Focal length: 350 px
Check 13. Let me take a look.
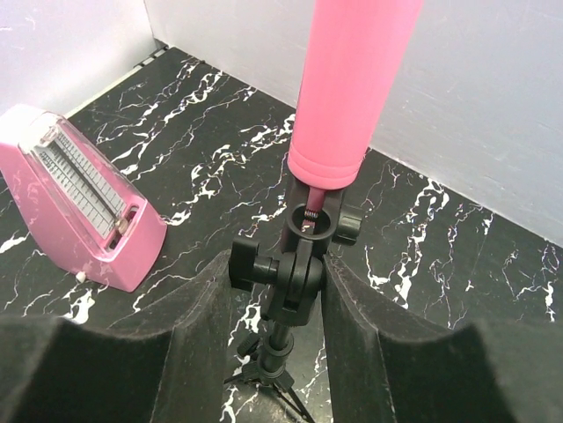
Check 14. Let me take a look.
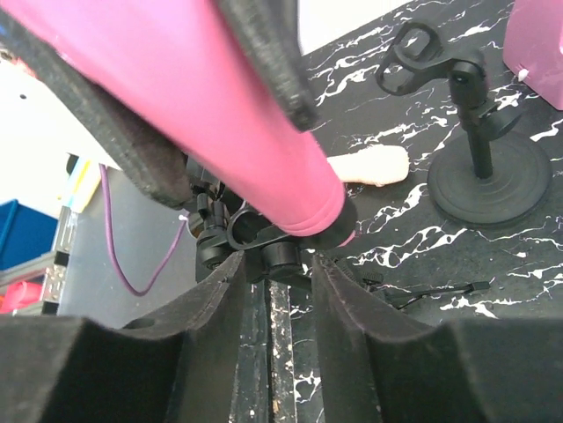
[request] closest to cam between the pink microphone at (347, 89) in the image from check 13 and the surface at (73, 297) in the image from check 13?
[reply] The pink microphone at (347, 89) in the image from check 13
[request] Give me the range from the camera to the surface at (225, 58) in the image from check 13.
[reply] 0.572 meters
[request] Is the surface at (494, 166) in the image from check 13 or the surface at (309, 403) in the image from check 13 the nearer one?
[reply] The surface at (309, 403) in the image from check 13
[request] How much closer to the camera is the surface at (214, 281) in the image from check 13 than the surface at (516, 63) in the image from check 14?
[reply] 0.274 meters
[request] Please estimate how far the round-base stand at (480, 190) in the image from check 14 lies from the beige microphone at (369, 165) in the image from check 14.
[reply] 0.118 meters
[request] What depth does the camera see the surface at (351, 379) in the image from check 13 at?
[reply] 0.077 meters
